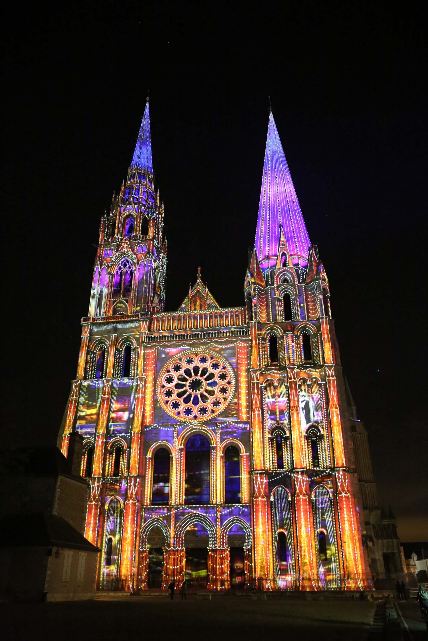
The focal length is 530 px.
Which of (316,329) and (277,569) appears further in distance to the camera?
(316,329)

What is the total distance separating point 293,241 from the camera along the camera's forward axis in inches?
1869

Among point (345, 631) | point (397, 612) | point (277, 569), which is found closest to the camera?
point (345, 631)

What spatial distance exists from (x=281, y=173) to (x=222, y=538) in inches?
1397

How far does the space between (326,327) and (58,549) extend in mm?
24916

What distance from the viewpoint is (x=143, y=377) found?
135 feet

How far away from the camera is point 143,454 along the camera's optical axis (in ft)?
128

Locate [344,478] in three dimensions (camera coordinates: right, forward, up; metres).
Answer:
(8.79, 35.59, -10.66)

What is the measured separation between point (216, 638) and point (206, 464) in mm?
28623

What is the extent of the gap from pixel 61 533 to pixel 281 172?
133 feet

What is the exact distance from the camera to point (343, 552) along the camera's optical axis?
33844mm

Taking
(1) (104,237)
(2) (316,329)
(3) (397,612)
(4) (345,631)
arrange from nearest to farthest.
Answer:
(4) (345,631)
(3) (397,612)
(2) (316,329)
(1) (104,237)

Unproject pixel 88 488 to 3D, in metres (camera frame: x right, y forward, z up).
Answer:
(-8.88, 37.34, -11.94)

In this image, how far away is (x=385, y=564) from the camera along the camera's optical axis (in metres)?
58.9

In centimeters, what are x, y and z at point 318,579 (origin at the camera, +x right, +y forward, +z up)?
(664, 3341, -1642)

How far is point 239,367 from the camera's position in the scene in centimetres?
4128

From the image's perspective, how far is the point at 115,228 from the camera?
5062cm

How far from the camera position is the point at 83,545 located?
27.9 meters

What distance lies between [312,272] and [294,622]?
32934 mm

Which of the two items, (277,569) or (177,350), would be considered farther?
(177,350)

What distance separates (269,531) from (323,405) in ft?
31.6

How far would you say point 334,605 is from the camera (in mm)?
23906

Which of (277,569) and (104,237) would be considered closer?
(277,569)
